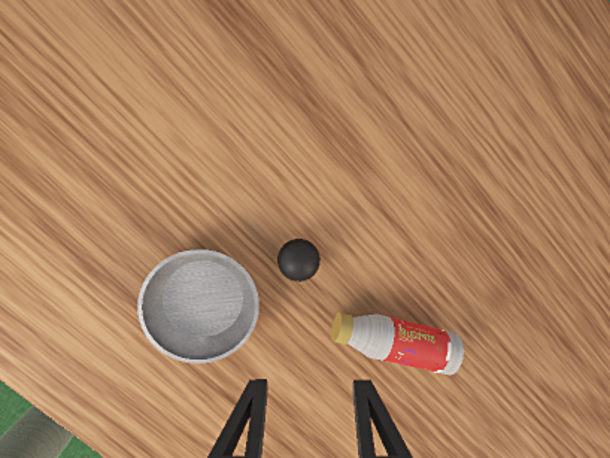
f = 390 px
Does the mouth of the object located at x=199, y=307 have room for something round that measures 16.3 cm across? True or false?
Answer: false
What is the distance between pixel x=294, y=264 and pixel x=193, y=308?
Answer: 11.7 cm
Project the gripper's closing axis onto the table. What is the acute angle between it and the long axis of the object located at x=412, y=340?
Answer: 16 deg
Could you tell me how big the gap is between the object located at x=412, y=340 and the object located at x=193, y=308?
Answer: 8.2 cm
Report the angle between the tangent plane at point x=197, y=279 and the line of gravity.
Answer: 90 deg
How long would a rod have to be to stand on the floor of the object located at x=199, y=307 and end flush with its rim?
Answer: 2.8 cm
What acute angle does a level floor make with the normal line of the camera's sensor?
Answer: 80 deg
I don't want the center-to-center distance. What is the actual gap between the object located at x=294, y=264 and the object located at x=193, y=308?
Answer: 2.8 cm
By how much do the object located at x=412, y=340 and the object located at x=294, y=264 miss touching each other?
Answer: 5.0 cm
